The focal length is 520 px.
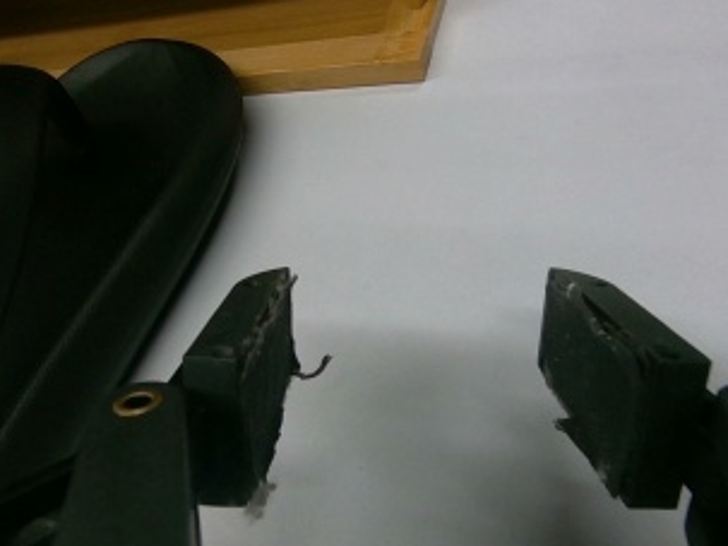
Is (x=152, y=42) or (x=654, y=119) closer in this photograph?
(x=654, y=119)

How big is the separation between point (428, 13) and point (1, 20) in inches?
11.83

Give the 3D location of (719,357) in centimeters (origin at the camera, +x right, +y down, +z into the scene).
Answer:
(7.8, 1.8, 11.3)

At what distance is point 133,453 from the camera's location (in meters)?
0.059

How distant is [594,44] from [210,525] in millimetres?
191

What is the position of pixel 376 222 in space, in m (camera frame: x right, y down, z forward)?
(0.004, -0.016, 0.161)

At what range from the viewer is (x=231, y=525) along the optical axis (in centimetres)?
12.0

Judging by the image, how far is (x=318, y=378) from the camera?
0.445 feet

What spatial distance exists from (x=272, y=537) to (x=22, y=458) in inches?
2.38

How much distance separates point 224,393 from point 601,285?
62 mm

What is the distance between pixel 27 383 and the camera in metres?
0.124

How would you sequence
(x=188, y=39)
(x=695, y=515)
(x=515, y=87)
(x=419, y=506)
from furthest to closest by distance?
(x=188, y=39) > (x=515, y=87) > (x=419, y=506) > (x=695, y=515)

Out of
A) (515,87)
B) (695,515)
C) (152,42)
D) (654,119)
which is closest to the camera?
(695,515)

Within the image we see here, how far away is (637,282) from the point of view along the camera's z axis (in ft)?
0.419

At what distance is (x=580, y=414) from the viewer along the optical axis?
0.082 meters

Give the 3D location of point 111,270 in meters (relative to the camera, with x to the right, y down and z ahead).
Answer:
(-0.069, -0.001, 0.143)

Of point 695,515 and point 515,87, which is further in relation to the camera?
point 515,87

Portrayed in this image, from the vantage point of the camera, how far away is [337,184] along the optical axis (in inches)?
6.88

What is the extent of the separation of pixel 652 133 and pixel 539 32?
6.6 centimetres

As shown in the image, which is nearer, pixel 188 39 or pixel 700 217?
pixel 700 217

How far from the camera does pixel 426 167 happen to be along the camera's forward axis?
6.66 inches

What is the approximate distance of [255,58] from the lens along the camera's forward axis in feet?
0.711

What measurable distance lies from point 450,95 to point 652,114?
66 millimetres
